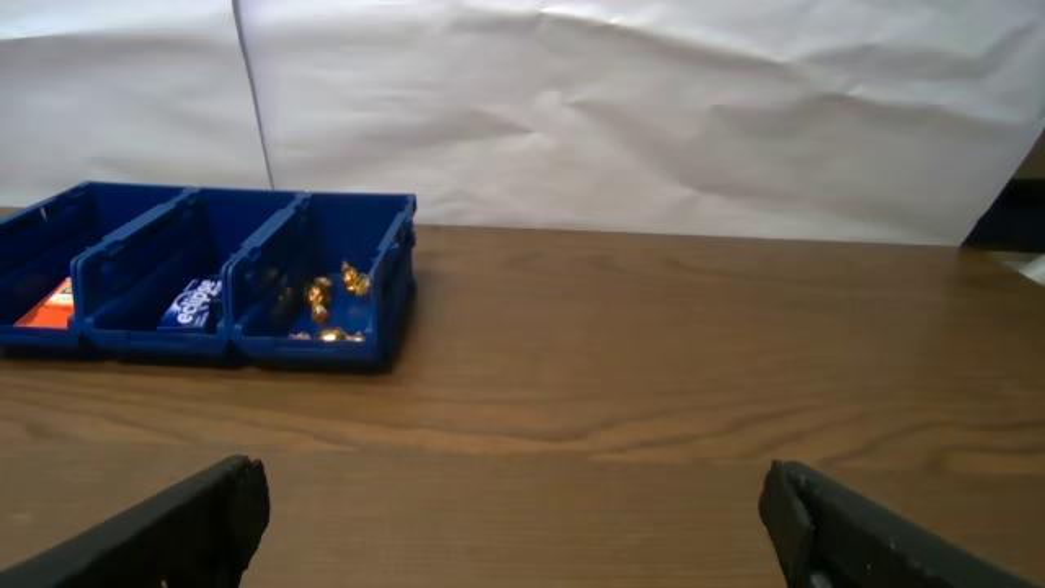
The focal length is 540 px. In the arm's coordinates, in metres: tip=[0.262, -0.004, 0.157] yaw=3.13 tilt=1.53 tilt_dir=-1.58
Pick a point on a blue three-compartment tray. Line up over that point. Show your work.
Blue three-compartment tray: at (133, 237)
Going straight down, the gripper lands: below the image
Offset right in the image ≈ -0.282 m
Offset up in the image ≈ 0.276 m
Image right, in the arm's axes = (cos(yaw), sin(yaw)) = (cos(3.13), sin(3.13)) = (-1.000, 0.012)
Image up, in the arm's axes = (-sin(yaw), cos(yaw)) = (-0.012, -1.000)
Move = offset right × image right + offset up × image up = -0.282 × (-1.000, 0.012) + 0.276 × (-0.012, -1.000) = (0.279, -0.279) m
New position = tip + move = (0.262, -0.004) + (0.279, -0.279) = (0.541, -0.283) m
Distance to move = √(0.279² + (-0.279)²) = 0.395 m
Lined up before the move (within 0.02 m)? 0.395 ≥ 0.02, so no
